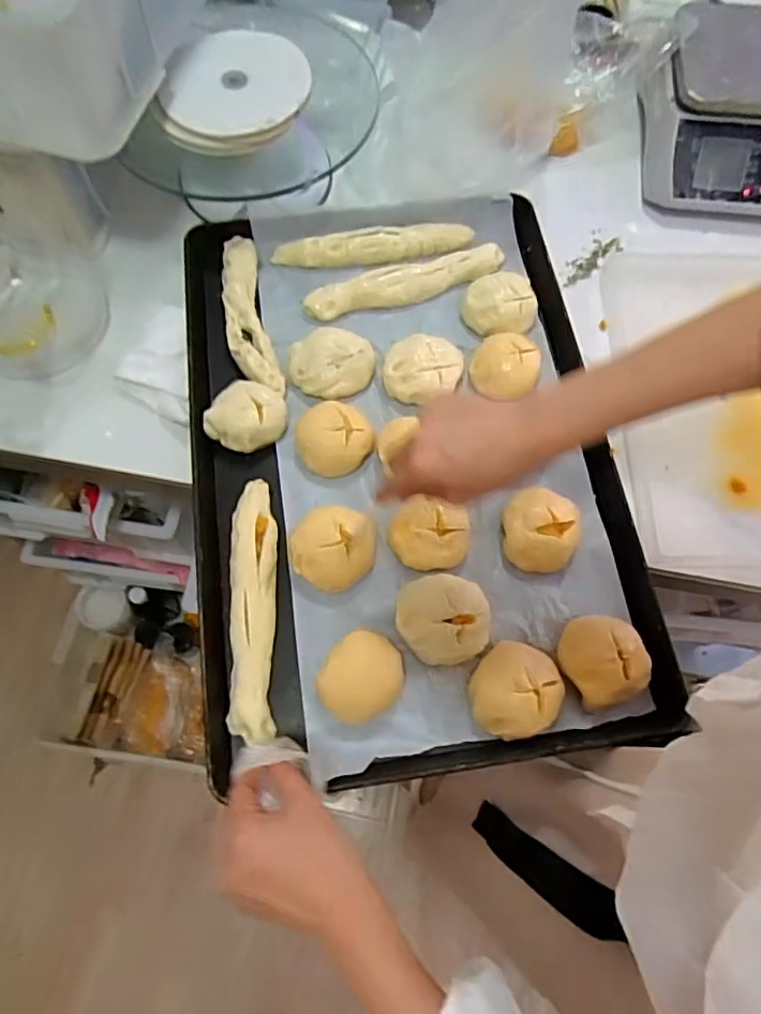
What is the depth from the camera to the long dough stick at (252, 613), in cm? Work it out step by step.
Edge pixels: (254, 480), (250, 745)
Physical size across the line of sight ≈ 23.6 cm
Size in the image = √((254 − 250)² + (745 − 480)²) = 265 px
Focal length ≈ 610 px
Depth = focal length × physical size ÷ size in the image = 610 × 23.6 ÷ 265 = 54.3 cm
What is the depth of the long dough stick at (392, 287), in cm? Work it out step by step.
Edge pixels: (305, 308), (503, 261)
Physical size across the line of sight ≈ 22.5 cm
Size in the image = √((503 − 305)² + (308 − 261)²) = 204 px
Depth = focal length × physical size ÷ size in the image = 610 × 22.5 ÷ 204 = 67.3 cm
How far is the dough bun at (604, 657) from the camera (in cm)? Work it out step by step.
Edge pixels: (599, 615), (599, 711)
Physical size across the line of sight ≈ 8.2 cm
Size in the image = 711 − 615 = 96 px
Depth = focal length × physical size ÷ size in the image = 610 × 8.2 ÷ 96 = 52.1 cm
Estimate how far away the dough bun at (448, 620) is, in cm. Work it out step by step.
Edge pixels: (395, 620), (491, 620)
Physical size across the line of sight ≈ 8.4 cm
Size in the image = 491 − 395 = 96 px
Depth = focal length × physical size ÷ size in the image = 610 × 8.4 ÷ 96 = 53.4 cm
